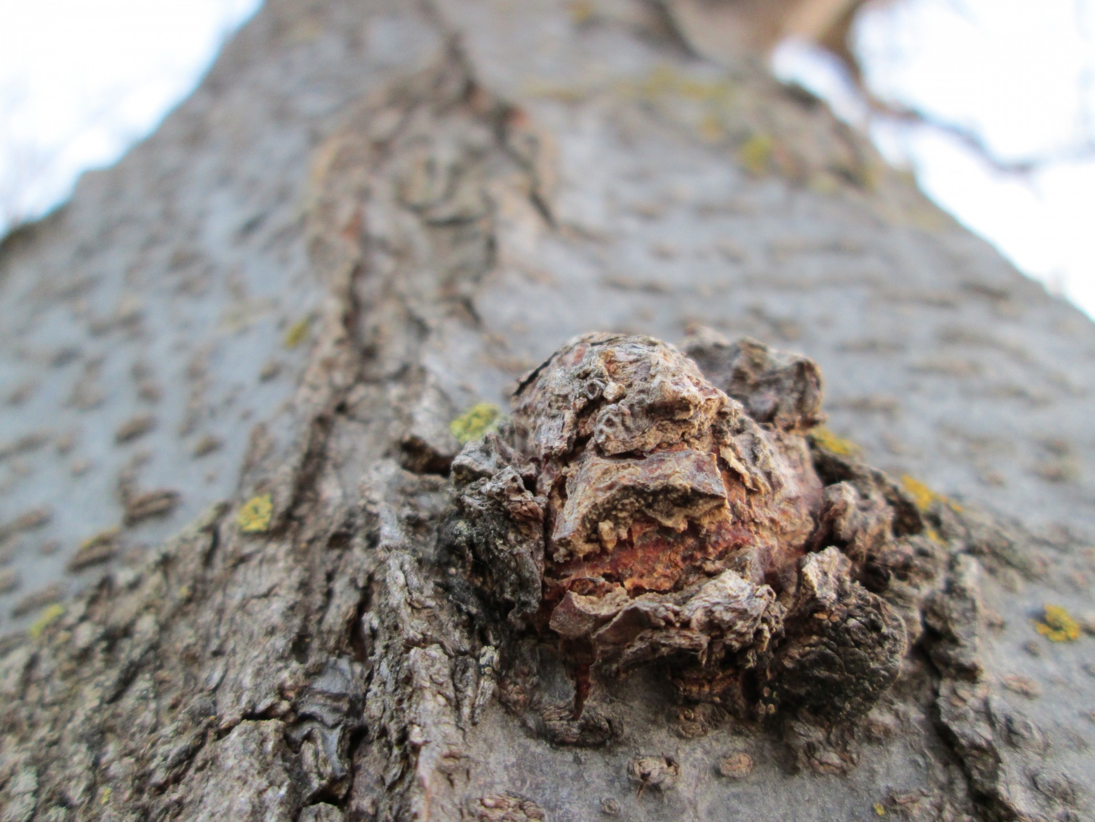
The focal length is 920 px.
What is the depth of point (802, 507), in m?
0.147
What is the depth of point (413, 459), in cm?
16.5
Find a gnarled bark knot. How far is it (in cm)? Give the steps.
Position in the image: (690, 526)
Opposite edges: (490, 434), (917, 628)
Span in the image = √((917 - 490)² + (628 - 434)²) = 469 px
True span ≈ 7.0 cm
Distance from the camera = focal length · true span / span in the image = 920 · 7.0 / 469 = 13.7 cm
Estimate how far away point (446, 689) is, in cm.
12.9
